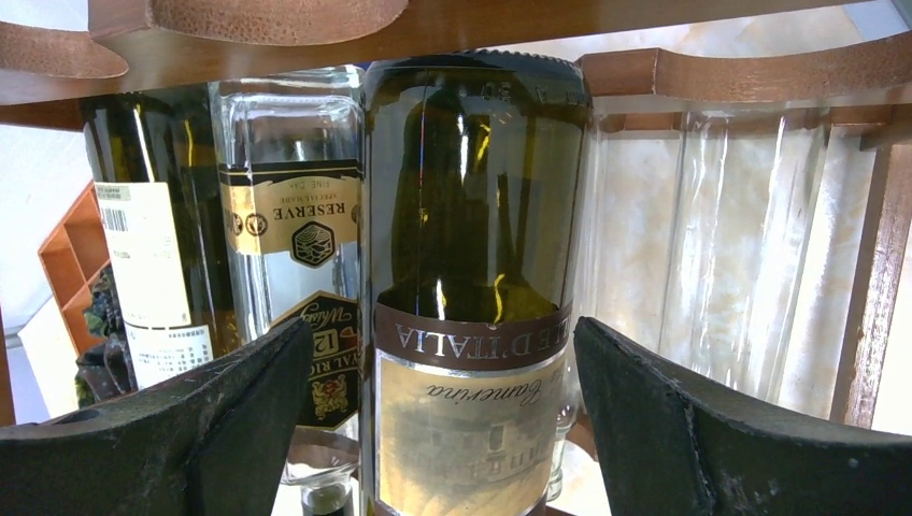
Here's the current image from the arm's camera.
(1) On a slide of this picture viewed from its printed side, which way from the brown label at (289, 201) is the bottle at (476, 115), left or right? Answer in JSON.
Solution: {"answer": "right"}
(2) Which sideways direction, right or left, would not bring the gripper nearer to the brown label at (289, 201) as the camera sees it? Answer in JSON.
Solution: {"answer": "right"}
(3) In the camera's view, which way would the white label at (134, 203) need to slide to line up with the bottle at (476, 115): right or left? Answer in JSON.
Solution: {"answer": "right"}
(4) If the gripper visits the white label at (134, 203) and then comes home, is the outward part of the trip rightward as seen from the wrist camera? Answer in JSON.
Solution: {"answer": "no"}
